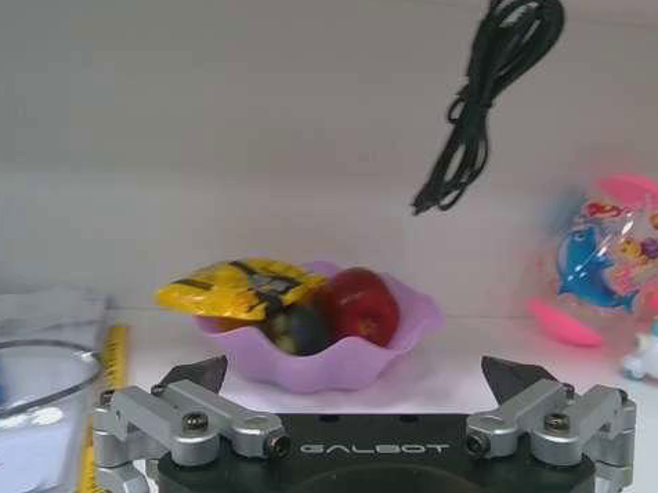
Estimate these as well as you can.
**Is the gap between the camera and the purple bowl at (x=350, y=352) smaller than 75 cm?**
Yes.

**Could you figure out which of the spot at (x=467, y=356) and the yellow packet at (x=241, y=285) is farther away?**
The spot at (x=467, y=356).

**For this image, determine the depth of the spot at (x=152, y=229). [cm]**
About 54.0 cm.

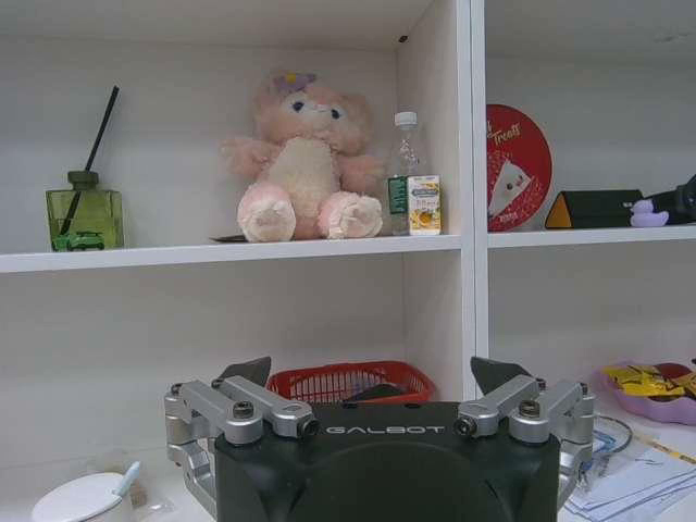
**Is the gap between the camera and the spot at (x=342, y=351) smaller than 50 cm?**
No.

**For this image, determine the depth of the spot at (x=92, y=83). [cm]**
About 66.0 cm.

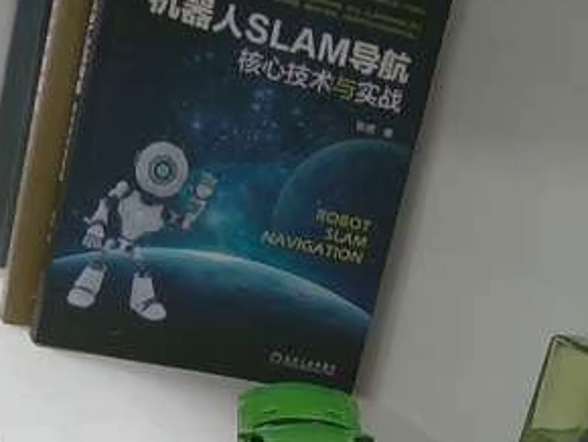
**Is the gap between the camera and the dark book at (x=240, y=132) smaller than 28 cm?**
No.

**For this image, determine the depth of the spot at (x=161, y=412). [cm]**
About 37.3 cm.

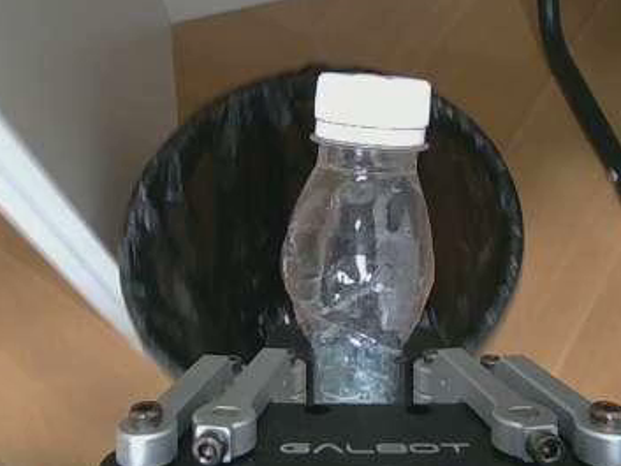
**Is the gap between the camera and the spot at (x=2, y=364) smaller than 30 cm?**
No.

**For this image, determine the depth of the spot at (x=590, y=269). [cm]**
About 70.6 cm.

